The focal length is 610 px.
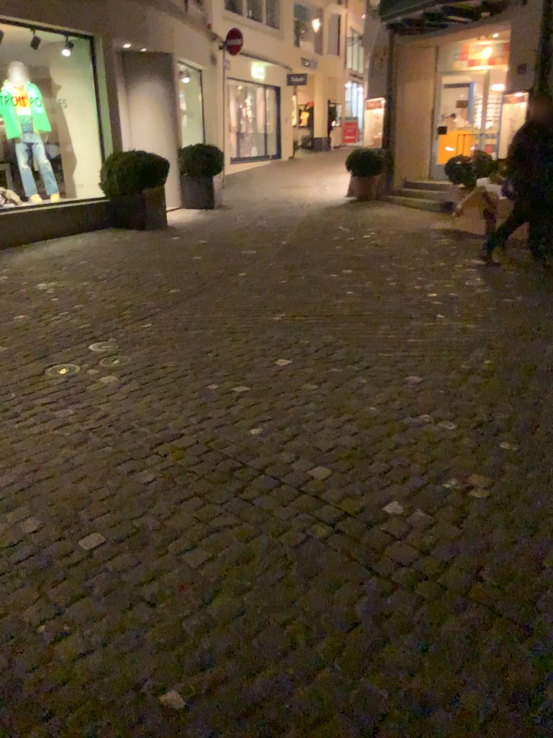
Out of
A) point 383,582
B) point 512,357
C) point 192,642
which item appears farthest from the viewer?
point 512,357

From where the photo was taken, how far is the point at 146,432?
2986mm

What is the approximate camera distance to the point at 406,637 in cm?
175

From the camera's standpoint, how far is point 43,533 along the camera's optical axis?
2.23 m

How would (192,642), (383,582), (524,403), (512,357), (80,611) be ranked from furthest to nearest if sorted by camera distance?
(512,357) → (524,403) → (383,582) → (80,611) → (192,642)

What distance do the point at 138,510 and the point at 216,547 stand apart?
399mm

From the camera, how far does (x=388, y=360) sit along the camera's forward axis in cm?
392

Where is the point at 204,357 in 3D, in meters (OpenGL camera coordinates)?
(-0.47, 0.02, -4.00)

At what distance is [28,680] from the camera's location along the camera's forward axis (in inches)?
63.2

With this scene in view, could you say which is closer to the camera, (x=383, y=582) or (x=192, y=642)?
(x=192, y=642)

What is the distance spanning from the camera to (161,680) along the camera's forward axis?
161cm

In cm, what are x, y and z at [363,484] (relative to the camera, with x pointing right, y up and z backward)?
(36, -51, -252)

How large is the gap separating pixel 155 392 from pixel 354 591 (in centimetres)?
188

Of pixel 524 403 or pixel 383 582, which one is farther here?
pixel 524 403

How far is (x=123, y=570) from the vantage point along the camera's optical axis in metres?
2.02

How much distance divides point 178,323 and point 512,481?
2932 mm

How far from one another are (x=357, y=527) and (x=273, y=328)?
2509mm

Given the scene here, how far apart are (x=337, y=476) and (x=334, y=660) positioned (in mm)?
986

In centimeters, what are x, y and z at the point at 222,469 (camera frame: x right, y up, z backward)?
(-23, -47, -264)

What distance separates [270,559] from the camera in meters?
2.08

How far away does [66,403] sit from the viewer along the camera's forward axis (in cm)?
334

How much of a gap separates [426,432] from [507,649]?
133 centimetres
